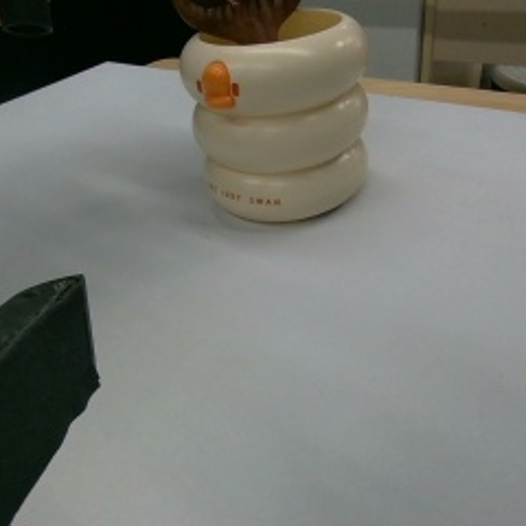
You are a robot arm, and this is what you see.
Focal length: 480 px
Can you estimate how wide the cup actually is?
Options: 9.8 cm | 16.3 cm | 45.4 cm | 27.2 cm
9.8 cm
What is the distance between the camera and the cup?
Options: 12.2 cm | 24.5 cm
24.5 cm
